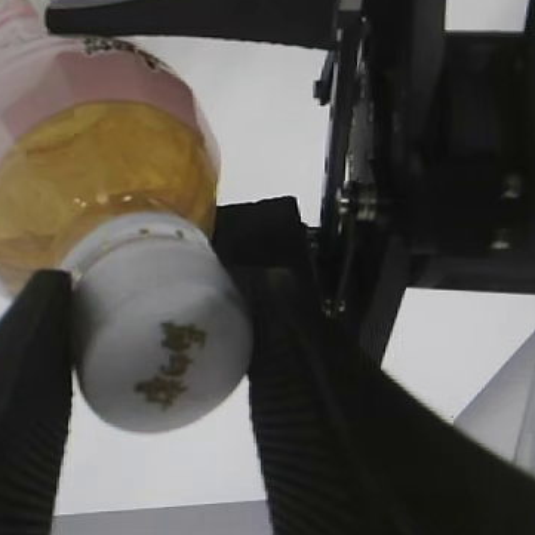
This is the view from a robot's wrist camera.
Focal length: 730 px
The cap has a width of 26 mm.
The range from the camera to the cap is 107 mm.
